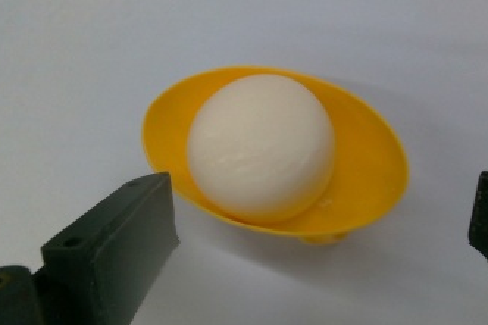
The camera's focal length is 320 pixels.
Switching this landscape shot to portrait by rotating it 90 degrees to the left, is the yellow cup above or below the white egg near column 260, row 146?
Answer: above
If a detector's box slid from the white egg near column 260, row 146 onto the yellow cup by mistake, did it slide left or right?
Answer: right
